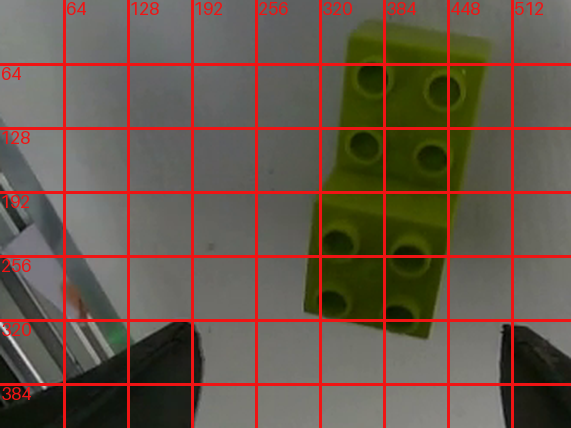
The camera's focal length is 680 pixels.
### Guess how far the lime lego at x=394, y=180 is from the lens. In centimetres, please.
Close to 15.8 cm.

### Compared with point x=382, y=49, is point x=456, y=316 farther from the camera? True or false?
True.

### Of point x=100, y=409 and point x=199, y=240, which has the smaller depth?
Pretty sure it's point x=100, y=409.

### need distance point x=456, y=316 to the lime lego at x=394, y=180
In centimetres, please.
Around 5.9 cm, point to point.

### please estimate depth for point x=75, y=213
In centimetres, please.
Close to 22.4 cm.

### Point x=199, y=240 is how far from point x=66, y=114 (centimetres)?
About 5.2 cm, straight-line.

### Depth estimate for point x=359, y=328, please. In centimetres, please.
That's 20.8 cm.

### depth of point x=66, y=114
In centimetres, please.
20.8 cm from the camera.

